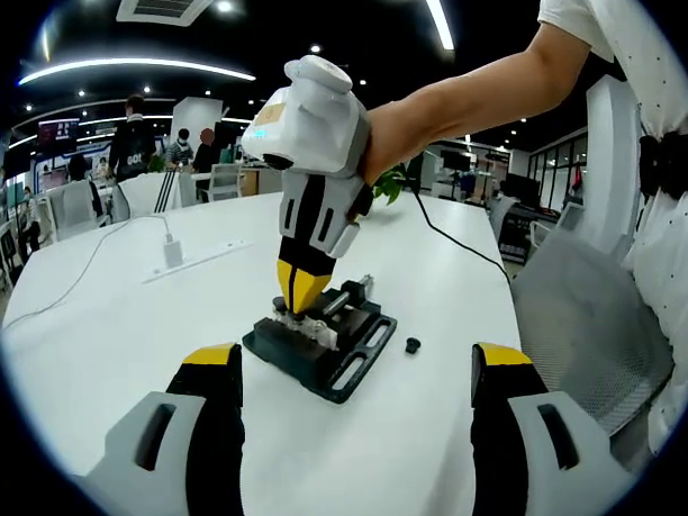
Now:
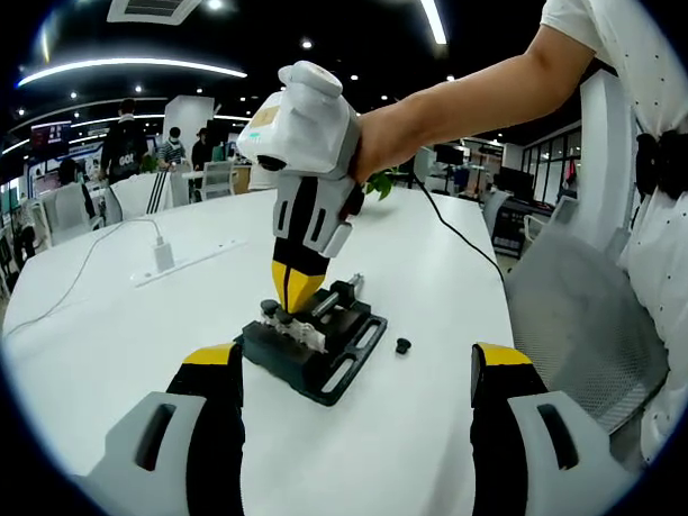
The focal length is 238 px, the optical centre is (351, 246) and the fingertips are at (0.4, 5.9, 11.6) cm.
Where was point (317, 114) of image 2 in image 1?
[325, 111]
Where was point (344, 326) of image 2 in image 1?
[355, 325]
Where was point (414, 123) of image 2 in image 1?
[422, 119]
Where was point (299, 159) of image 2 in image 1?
[306, 157]
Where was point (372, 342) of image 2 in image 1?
[382, 341]
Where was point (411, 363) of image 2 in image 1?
[420, 362]
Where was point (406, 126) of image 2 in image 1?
[415, 122]
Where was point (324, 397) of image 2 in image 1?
[334, 394]
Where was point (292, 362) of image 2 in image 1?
[304, 359]
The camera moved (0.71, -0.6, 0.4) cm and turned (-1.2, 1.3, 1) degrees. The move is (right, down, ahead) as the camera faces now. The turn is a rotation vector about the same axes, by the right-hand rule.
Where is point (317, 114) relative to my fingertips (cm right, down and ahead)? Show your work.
In image 1: (325, 111)
Lens distortion: too large to triangulate
Depth ≈ 13.2 cm
Right of the camera ≈ -2.2 cm
Down from the camera ≈ -8.3 cm
From the fingertips = (right, down, depth) − fingertips = (-2.2, -8.3, 13.2) − (0.4, 5.9, 11.6) = (-2.6, -14.2, 1.6) cm
Between the fingers? no
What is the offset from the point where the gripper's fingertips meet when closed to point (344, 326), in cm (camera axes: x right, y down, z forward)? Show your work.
In image 1: (355, 325)
Lens distortion: small
With the camera's turn undone = (355, 325) rotated by (1.2, -1.3, -1) degrees = (351, 319)
Shift in x = 351 − 344 = 7 px, too small to triangulate
Depth ≈ 25.9 cm
Right of the camera ≈ -0.8 cm
Down from the camera ≈ 9.0 cm
From the fingertips = (right, down, depth) − fingertips = (-0.8, 9.0, 25.9) − (0.4, 5.9, 11.6) = (-1.2, 3.1, 14.3) cm
Between the fingers? no
